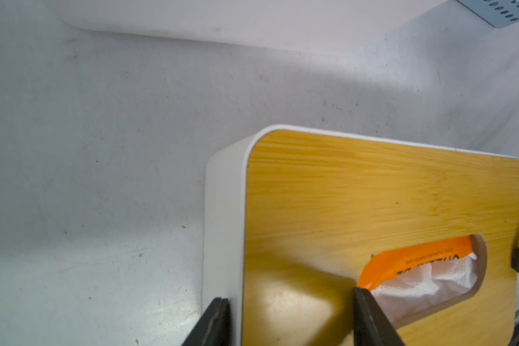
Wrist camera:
Question: If the jaws kept going straight ahead, would they pass within 4.4 cm of the white tissue paper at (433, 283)? Yes or no?
Answer: No.

Question: How far into the scene is the white tissue paper, counting from the camera in centimeters? Just the number.
Answer: 12.9

